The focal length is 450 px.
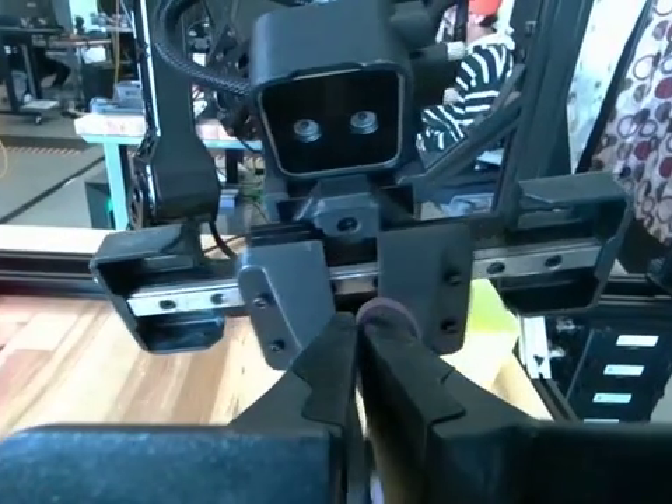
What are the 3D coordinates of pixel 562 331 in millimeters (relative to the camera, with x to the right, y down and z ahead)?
(260, 91, 528)

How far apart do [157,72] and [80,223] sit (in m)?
2.672

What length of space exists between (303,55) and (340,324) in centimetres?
7.7

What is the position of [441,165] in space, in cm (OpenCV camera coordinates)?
(10.3, -8.4, 44.8)

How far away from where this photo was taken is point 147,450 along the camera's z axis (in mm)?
34

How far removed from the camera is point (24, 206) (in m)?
2.861

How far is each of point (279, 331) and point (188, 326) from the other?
0.058 m

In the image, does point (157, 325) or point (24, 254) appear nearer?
point (157, 325)

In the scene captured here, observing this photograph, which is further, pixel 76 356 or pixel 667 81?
pixel 667 81

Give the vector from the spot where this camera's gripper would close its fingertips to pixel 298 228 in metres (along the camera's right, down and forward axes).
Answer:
(-0.019, -0.028, 0.042)

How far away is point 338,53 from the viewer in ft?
0.414

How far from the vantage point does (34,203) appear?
9.583ft

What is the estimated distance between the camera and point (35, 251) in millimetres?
542

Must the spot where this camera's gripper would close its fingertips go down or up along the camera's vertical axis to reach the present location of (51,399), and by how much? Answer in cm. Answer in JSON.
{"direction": "down", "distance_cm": 10.0}

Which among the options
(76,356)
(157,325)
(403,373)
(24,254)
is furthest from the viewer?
(24,254)

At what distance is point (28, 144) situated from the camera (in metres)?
4.117

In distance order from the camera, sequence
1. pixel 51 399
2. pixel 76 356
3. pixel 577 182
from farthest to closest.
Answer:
pixel 76 356 → pixel 51 399 → pixel 577 182

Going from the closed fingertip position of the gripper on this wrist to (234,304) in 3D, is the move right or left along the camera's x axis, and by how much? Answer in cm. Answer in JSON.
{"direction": "left", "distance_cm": 4.5}

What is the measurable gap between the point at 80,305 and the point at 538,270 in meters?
0.473

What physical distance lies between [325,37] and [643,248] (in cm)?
284.0

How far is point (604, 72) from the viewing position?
2944mm

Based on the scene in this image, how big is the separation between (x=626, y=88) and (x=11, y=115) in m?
5.875

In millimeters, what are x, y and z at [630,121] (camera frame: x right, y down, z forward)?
(1678, -747, 2633)

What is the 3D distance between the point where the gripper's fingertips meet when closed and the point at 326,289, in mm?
37

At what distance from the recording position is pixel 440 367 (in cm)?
7.6

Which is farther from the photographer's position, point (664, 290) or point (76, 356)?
point (664, 290)

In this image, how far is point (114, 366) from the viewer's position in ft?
1.306
